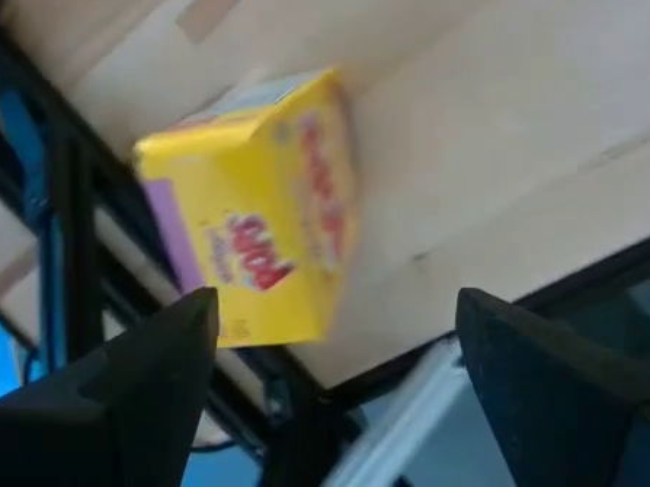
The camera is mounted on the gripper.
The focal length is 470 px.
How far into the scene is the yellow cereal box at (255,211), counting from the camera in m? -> Roughly 0.130 meters.
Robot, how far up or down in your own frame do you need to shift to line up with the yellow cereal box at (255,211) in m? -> Up 0.016 meters.
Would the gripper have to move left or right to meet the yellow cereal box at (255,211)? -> Left.
